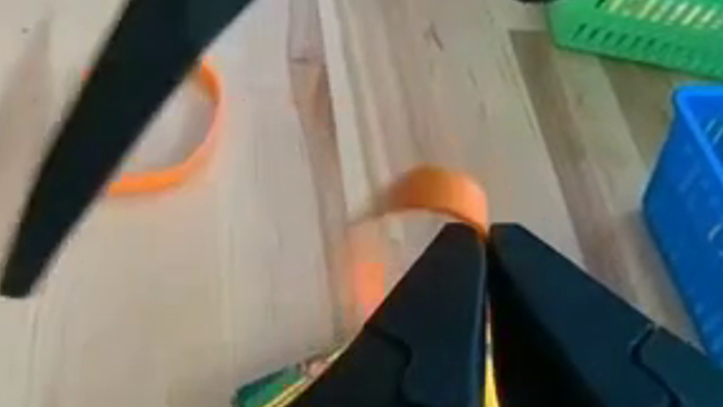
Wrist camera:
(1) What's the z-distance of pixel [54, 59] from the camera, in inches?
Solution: 11.7
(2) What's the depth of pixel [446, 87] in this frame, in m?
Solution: 0.337
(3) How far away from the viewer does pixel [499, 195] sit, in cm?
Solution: 31.1
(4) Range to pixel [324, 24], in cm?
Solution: 34.2
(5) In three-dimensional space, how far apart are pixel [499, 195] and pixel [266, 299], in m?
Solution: 0.100
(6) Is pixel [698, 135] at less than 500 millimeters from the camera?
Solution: yes
